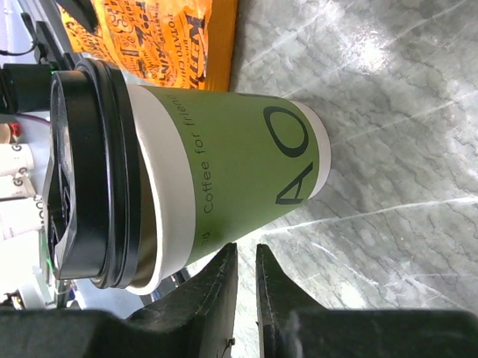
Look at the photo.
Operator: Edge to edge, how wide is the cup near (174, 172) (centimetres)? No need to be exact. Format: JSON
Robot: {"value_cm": 11}
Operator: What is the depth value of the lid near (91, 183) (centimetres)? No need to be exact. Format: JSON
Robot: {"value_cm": 10}
